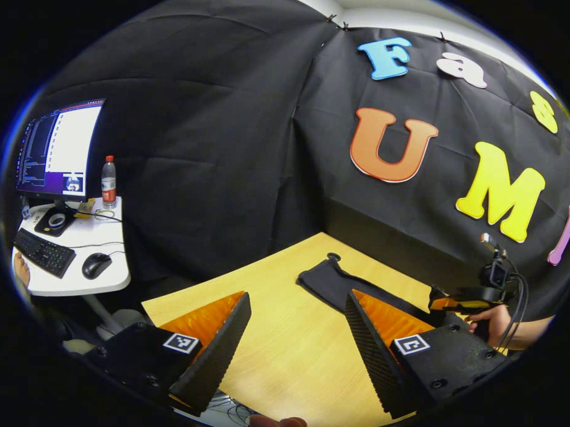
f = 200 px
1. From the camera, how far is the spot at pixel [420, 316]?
0.392 m.
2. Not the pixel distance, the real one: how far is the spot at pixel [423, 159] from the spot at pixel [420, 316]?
0.577 m.
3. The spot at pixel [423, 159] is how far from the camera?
0.534 m.
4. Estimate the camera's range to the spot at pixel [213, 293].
0.390 m.
